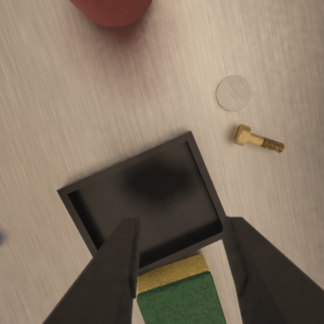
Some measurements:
1. Based on this photo, what's the distance between the bolt at [246, 136] and the spot at [320, 102]?
7.1 centimeters.
2. Estimate depth: the coin at [233, 93].
16.6 centimeters.
3. Which one is more in the foreground, the sponge at [181, 298] or the spot at [224, 286]?
The sponge at [181, 298].
